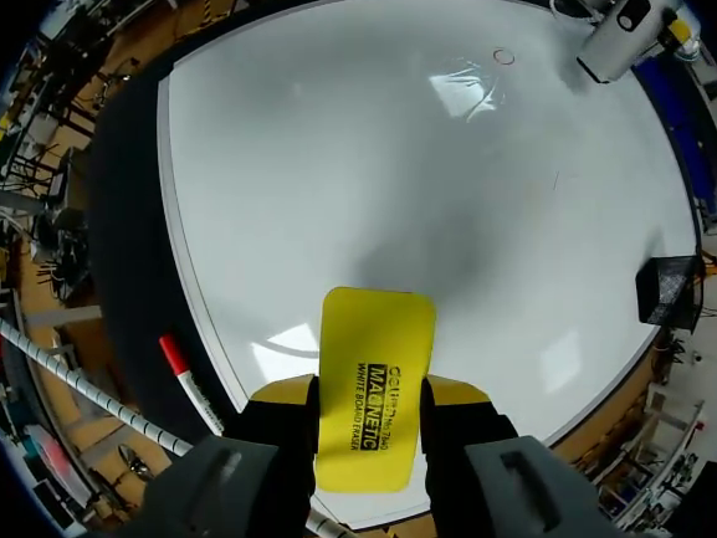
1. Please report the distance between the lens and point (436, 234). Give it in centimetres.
~18.6 cm.
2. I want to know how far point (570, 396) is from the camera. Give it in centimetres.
~18.5 cm.
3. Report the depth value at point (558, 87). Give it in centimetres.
~18.8 cm.
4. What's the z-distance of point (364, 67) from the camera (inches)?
~7.4 in.
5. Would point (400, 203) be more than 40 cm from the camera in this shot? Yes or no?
No.
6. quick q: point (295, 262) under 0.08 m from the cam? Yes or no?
No.
